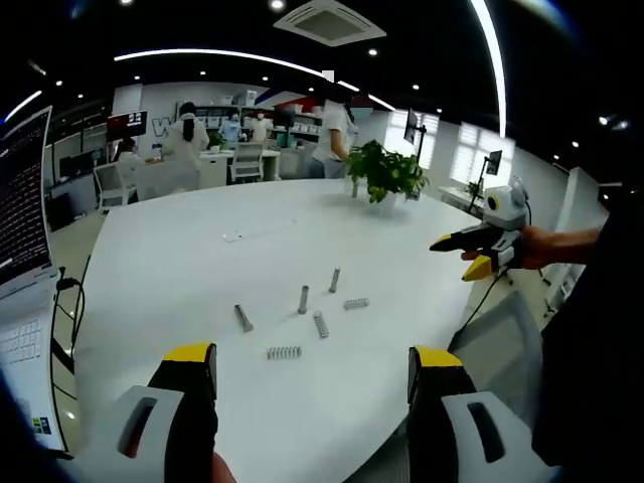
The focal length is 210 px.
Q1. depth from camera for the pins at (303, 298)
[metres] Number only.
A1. 0.36

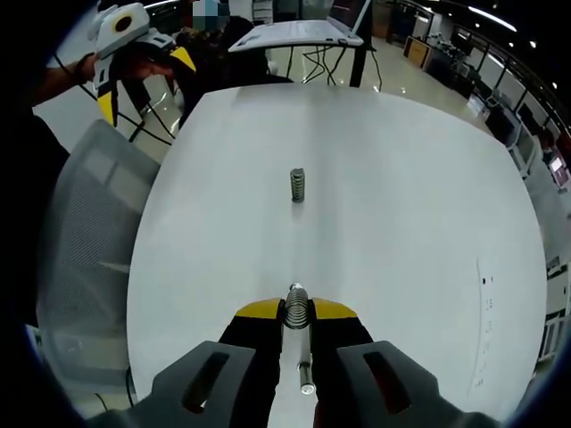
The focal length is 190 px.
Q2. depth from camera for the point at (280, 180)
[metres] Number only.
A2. 0.26

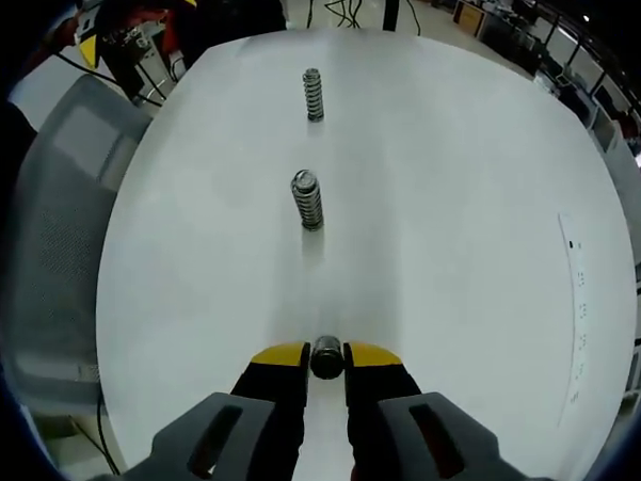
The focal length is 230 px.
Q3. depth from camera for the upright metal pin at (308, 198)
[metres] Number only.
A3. 0.12

